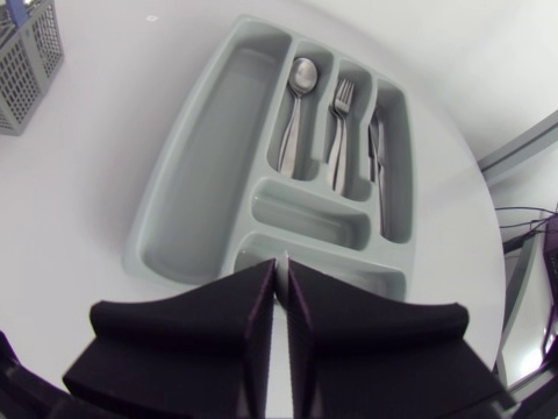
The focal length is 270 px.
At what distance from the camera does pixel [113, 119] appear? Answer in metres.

Looks like 0.25 m.

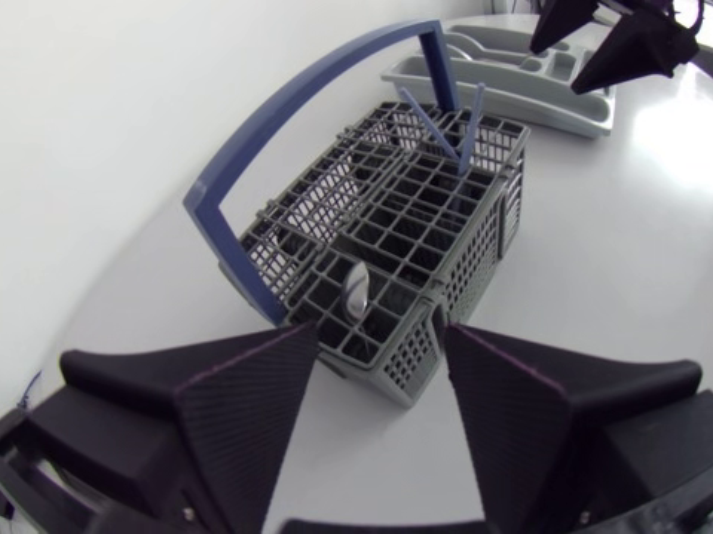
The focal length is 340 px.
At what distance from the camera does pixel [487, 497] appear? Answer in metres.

Looks like 0.07 m.

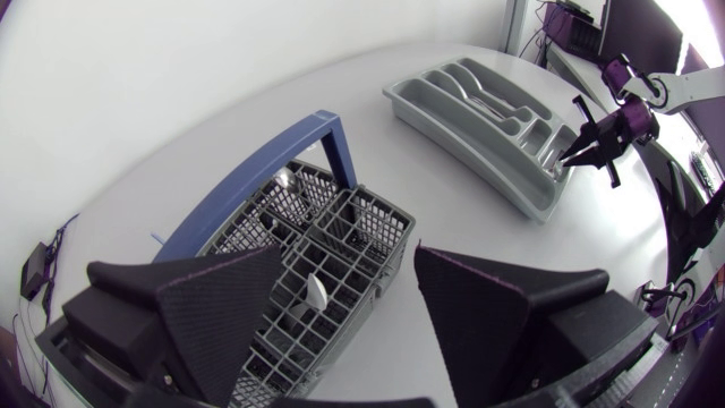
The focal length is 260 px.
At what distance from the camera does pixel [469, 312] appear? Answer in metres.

Looks like 0.06 m.

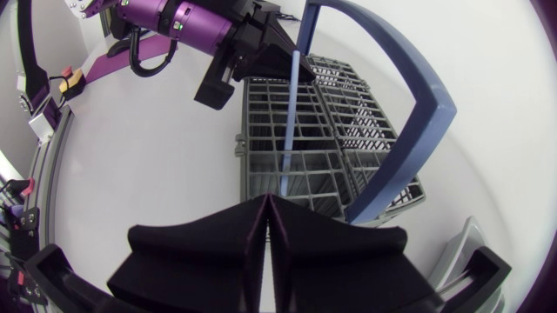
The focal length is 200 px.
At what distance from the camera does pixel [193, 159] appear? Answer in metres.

Looks like 0.27 m.

